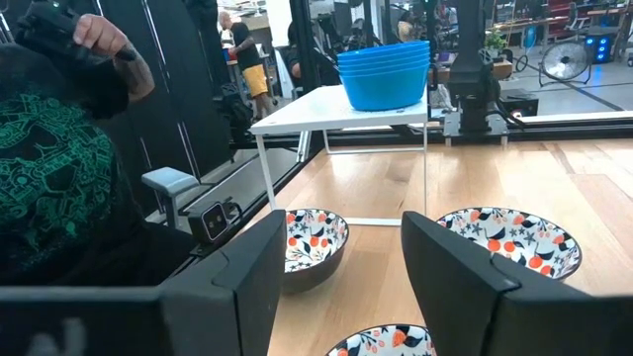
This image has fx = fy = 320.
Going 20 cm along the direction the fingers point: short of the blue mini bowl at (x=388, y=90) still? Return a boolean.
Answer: true
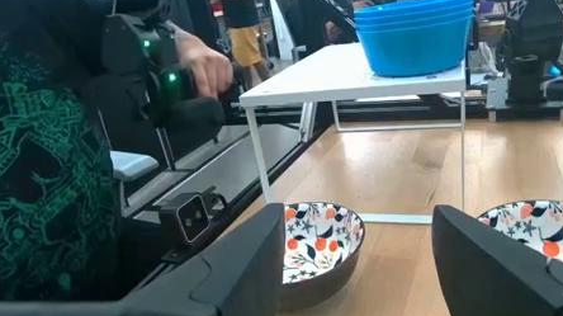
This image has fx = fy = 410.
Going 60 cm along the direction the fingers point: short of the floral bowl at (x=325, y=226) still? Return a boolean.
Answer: false
